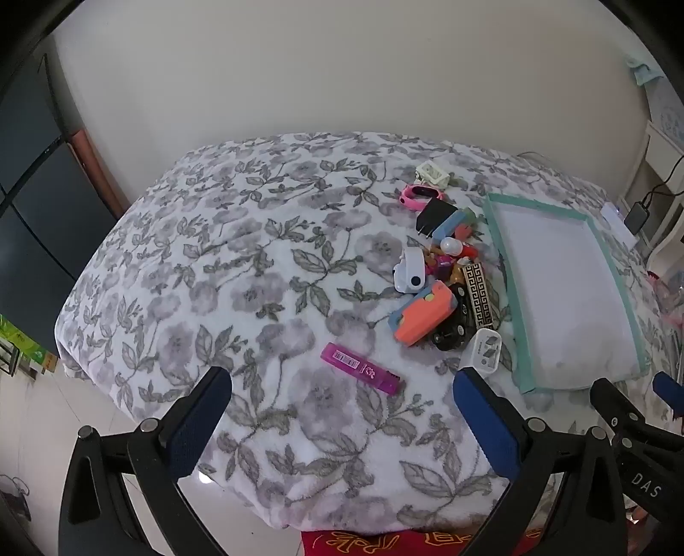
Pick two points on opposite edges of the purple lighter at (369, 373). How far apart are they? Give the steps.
True size ≈ 8.1 cm
Opposite edges: (324, 349), (398, 388)
Size in the image = √((398 - 324)² + (388 - 349)²) = 84 px
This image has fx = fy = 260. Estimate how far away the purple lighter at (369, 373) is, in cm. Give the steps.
Distance from the camera = focal length · true size / size in the image = 260 · 8.1 / 84 = 25.1 cm
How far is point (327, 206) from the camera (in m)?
0.392
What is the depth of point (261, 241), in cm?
36.5
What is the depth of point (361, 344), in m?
0.265
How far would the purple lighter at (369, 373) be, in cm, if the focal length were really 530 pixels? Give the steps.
Distance from the camera = focal length · true size / size in the image = 530 · 8.1 / 84 = 51.1 cm
